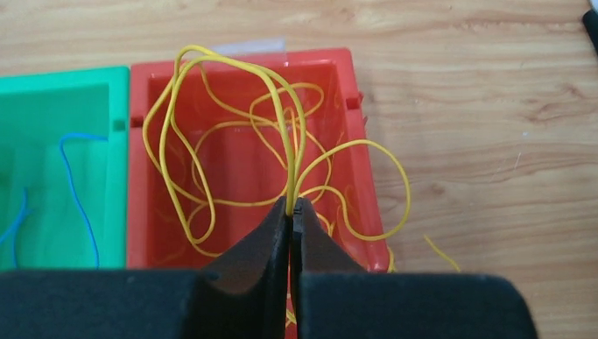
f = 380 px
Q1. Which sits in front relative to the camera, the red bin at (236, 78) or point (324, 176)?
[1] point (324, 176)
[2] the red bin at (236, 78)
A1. 2

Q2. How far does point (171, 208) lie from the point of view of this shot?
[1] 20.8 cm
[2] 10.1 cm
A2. 1

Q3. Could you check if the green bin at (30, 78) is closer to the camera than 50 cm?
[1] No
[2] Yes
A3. 2

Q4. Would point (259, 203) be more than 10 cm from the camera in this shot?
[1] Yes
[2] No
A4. 1

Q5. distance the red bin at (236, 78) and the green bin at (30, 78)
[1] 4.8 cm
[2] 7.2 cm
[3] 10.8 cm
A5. 3

